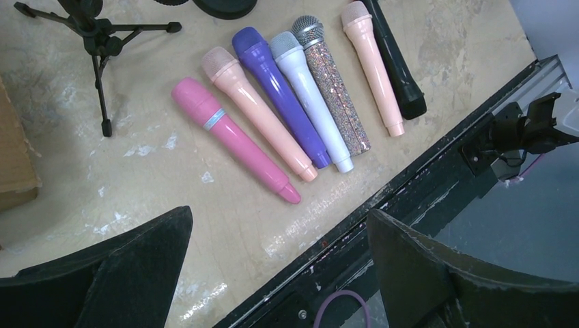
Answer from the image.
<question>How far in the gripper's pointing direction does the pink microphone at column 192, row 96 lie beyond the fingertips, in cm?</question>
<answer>around 24.0 centimetres</answer>
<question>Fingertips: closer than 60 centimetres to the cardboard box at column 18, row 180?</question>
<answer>yes</answer>
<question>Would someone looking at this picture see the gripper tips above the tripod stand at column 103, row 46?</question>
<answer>no</answer>
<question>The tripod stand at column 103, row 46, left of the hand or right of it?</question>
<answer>left</answer>
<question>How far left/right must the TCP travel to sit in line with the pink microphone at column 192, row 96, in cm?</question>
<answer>left 12.4 centimetres</answer>
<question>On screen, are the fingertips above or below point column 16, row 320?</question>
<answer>above</answer>
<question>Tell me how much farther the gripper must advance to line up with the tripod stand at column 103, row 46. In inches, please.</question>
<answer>around 9.3 inches</answer>
